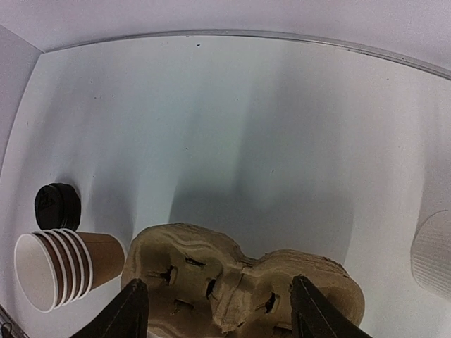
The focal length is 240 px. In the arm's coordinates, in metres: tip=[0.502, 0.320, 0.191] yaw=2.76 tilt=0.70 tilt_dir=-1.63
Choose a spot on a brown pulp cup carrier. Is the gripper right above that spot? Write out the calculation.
Brown pulp cup carrier: pixel (176, 270)
Spot straight below the gripper: (262, 243)
Offset right in the picture ~ -0.081 m
Offset up in the picture ~ -0.023 m
Picture right, in the arm's axes = (cos(yaw), sin(yaw)) = (cos(2.76), sin(2.76)) = (-0.928, 0.372)
Picture up, in the arm's axes = (-sin(yaw), cos(yaw)) = (-0.372, -0.928)
Move = offset right * picture right + offset up * picture up = -0.081 * (-0.928, 0.372) + (-0.023) * (-0.372, -0.928) = (0.084, -0.009) m
New position = tip + move = (0.502, 0.320) + (0.084, -0.009) = (0.586, 0.311) m
Length of the move = sqrt(0.084**2 + (-0.009)**2) = 0.084 m
Lined up (within 0.02 m)? 0.084 >= 0.02, so no
